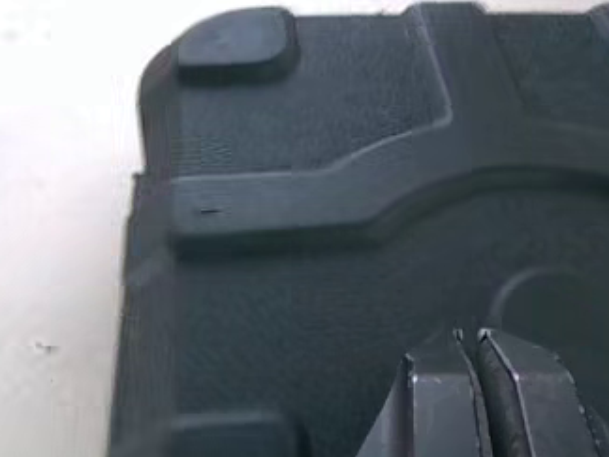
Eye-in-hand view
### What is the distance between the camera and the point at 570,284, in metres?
0.112

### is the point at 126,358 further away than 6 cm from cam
Yes

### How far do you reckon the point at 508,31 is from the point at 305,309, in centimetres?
8.1

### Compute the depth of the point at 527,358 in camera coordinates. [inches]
3.0

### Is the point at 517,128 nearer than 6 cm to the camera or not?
No

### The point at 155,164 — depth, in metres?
0.133

